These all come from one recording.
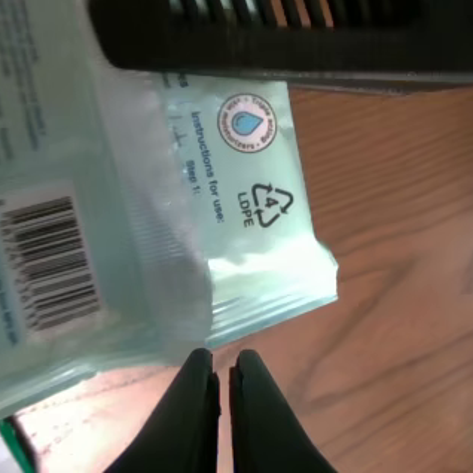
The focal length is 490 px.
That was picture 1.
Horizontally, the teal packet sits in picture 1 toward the left.
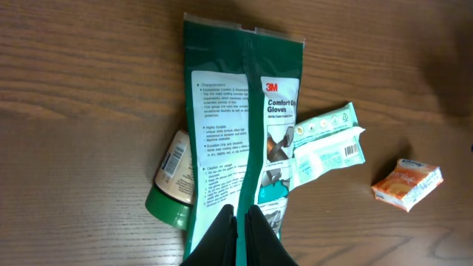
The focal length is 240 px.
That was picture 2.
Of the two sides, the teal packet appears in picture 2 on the right.
